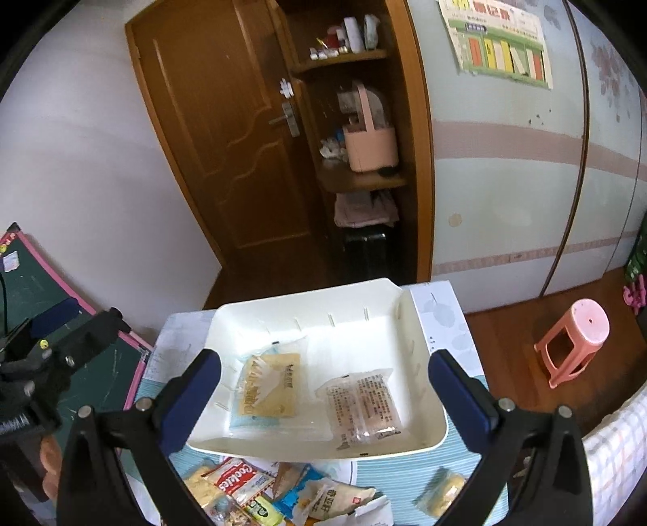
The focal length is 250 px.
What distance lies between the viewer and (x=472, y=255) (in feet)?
2.754

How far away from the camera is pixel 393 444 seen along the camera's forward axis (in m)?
0.232

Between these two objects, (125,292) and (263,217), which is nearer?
(125,292)

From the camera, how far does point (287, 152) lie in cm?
119.3

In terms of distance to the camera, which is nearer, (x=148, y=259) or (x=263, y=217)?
(x=148, y=259)

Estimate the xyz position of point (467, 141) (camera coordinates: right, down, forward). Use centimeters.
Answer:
(41.6, -39.8, 55.0)

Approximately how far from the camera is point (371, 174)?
0.790 metres

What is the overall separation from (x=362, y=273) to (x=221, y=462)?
3.424ft

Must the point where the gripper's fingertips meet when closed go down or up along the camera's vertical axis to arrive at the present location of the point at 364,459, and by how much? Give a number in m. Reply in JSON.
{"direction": "down", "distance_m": 0.139}

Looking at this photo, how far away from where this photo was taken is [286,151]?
119.0 centimetres

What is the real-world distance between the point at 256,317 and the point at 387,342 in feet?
0.724

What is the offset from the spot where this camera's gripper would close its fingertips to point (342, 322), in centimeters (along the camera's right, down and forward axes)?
(3.0, 3.9, 28.6)

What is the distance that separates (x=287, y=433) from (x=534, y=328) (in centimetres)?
126.7

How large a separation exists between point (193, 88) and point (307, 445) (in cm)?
155.3

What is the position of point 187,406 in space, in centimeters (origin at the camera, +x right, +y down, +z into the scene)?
(-5.1, 4.8, 7.3)

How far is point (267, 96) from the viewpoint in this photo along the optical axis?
3.189ft

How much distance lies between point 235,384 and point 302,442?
0.503 feet

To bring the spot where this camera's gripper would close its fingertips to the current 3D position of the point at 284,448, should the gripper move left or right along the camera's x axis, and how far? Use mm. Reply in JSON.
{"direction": "left", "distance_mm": 57}

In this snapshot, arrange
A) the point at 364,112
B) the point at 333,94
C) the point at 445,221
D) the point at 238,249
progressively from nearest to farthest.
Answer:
the point at 364,112, the point at 445,221, the point at 333,94, the point at 238,249

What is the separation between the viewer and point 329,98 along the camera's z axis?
96.5cm

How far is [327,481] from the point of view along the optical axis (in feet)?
0.721

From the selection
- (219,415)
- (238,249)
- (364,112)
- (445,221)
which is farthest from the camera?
(238,249)

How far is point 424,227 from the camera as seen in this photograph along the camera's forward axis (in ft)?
2.444

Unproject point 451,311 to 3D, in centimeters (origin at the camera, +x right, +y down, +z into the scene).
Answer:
(21.8, 5.9, 38.5)

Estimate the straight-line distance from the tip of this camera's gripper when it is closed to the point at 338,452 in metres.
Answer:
0.211

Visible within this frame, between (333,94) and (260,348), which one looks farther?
(333,94)

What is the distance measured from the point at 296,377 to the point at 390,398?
138mm
